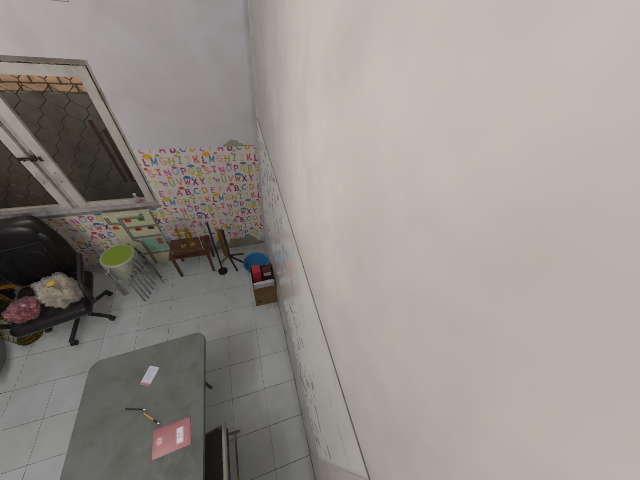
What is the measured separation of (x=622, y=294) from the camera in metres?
0.16

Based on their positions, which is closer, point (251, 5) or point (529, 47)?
point (529, 47)

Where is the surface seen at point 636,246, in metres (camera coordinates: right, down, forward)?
(0.200, 0.004, 0.149)

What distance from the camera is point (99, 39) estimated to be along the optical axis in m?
1.54

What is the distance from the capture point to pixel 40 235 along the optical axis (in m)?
2.01

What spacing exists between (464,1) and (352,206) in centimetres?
34.6

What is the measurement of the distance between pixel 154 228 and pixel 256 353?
181.1cm

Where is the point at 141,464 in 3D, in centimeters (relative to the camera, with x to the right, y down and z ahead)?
(-106.4, 133.8, 140.7)

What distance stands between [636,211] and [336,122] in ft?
1.63

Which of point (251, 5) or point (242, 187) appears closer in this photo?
point (251, 5)

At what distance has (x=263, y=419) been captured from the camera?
7.201 ft

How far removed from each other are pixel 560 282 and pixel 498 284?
0.05m

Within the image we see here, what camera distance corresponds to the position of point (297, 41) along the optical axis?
726 millimetres

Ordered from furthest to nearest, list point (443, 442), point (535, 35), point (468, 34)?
point (443, 442) > point (468, 34) > point (535, 35)

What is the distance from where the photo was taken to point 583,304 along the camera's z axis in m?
0.18

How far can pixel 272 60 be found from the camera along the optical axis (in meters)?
1.12

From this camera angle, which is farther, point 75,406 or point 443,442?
point 75,406

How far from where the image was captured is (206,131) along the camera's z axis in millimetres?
2148

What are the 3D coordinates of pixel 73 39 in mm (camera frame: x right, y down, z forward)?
(-1576, -1282, 1509)

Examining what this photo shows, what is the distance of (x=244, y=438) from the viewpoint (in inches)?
82.40

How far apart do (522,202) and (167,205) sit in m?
3.04

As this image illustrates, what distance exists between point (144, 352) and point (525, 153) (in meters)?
2.37

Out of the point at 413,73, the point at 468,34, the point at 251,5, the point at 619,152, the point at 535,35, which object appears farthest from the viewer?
the point at 251,5
